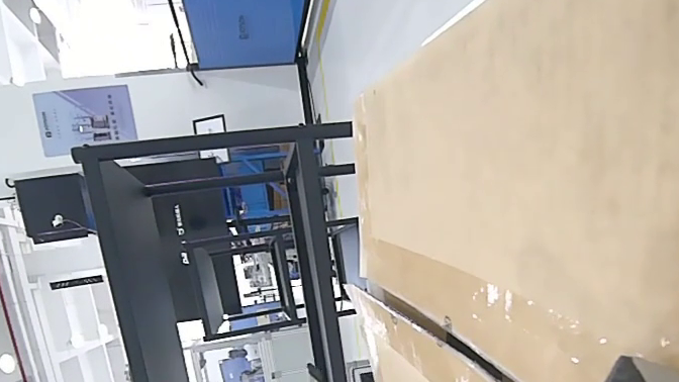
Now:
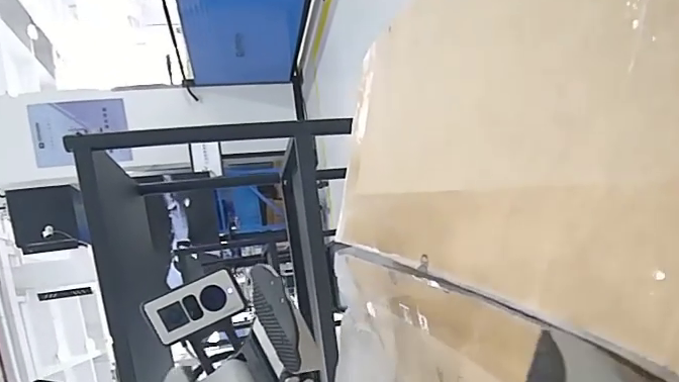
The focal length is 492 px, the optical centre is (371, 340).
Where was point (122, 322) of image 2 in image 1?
[131, 316]
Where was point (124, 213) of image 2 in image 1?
[132, 214]
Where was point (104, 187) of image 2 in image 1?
[111, 191]
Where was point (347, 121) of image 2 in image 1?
[348, 125]
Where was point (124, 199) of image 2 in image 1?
[131, 200]
